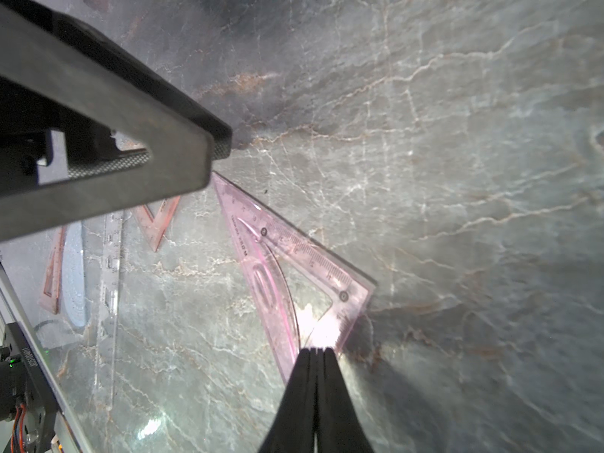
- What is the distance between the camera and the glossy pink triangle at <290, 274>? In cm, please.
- I'd estimate 12.3 centimeters.
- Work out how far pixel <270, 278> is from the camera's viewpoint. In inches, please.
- 5.1 inches or so.
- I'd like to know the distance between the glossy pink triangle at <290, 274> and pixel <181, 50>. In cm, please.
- ~17.2 centimeters
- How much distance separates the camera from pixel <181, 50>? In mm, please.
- Pixel <181, 50> sits about 183 millimeters away.
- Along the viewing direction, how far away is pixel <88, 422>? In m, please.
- Approximately 0.239 meters.
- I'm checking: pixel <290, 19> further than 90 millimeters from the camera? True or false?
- true
